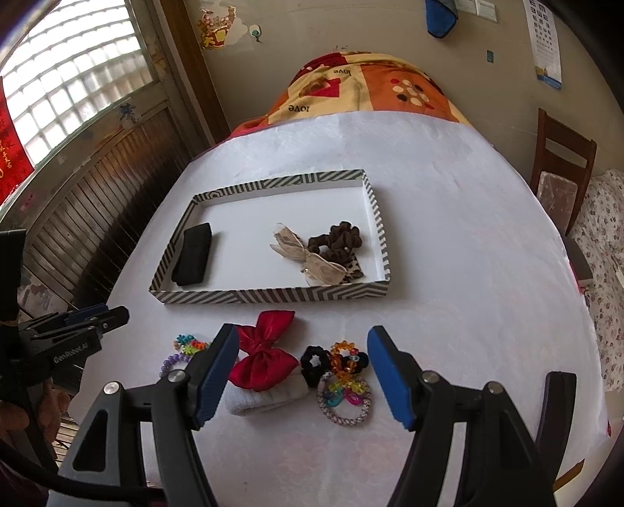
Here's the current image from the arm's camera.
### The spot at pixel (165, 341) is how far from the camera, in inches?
11.3

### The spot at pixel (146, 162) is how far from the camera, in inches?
21.1

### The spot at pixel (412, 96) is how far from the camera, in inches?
17.9

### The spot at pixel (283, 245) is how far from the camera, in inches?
12.2

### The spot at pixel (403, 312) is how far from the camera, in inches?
10.1

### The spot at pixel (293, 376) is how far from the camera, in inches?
8.2

